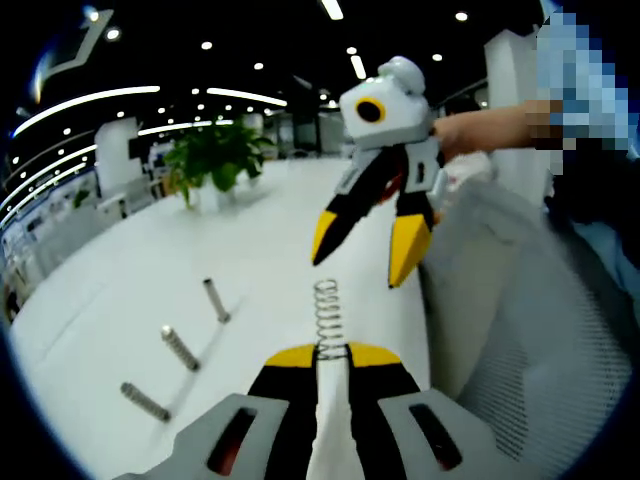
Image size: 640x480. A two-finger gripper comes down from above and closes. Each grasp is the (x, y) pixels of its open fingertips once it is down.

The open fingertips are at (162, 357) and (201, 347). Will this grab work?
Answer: Yes

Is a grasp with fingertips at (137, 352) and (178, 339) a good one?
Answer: No

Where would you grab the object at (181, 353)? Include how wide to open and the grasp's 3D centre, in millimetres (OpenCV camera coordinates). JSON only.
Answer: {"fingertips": [[162, 354], [201, 346]], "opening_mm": 47, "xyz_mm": [-138, 100, 148]}

